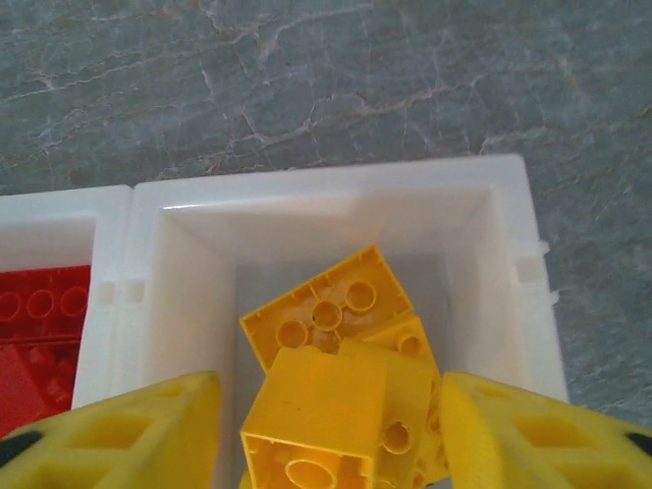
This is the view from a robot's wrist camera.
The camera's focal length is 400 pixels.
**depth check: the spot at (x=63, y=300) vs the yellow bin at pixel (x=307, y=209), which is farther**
The spot at (x=63, y=300)

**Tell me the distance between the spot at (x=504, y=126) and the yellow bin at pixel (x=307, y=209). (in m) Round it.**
0.14 m

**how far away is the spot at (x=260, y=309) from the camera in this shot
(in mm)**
165 mm

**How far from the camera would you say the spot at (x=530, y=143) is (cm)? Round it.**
20 cm

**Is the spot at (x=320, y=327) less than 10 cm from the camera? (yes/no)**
No

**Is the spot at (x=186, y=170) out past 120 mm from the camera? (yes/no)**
Yes

